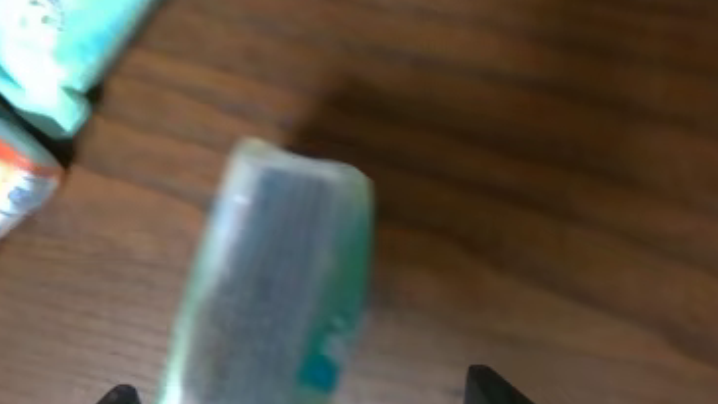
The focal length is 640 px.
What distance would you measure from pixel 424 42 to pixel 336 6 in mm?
25

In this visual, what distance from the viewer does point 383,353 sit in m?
0.160

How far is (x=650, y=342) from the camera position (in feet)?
0.525

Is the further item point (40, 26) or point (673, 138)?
point (673, 138)

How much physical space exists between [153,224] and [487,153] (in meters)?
0.087

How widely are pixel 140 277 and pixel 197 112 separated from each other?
0.151 ft

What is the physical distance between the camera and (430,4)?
0.546 ft

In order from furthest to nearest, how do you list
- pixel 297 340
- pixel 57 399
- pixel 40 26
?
1. pixel 57 399
2. pixel 40 26
3. pixel 297 340

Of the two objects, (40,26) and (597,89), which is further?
(597,89)

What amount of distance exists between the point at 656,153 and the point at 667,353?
0.048m

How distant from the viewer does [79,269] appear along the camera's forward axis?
16.2cm

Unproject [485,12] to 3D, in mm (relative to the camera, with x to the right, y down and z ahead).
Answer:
(32, -48, 166)

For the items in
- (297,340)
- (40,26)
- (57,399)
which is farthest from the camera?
(57,399)

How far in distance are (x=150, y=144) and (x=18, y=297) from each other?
0.055 metres

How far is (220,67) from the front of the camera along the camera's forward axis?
16.5cm

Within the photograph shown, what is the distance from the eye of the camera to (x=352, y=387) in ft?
0.523

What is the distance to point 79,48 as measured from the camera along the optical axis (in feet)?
0.468

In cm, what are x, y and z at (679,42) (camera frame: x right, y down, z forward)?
(7.8, -3.9, 16.5)

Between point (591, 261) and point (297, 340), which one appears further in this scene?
point (591, 261)

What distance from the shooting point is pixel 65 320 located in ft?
0.529

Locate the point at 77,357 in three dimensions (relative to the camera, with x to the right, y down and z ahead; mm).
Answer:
(-74, 41, 160)

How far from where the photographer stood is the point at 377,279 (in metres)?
0.161

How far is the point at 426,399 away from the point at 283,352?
0.200ft
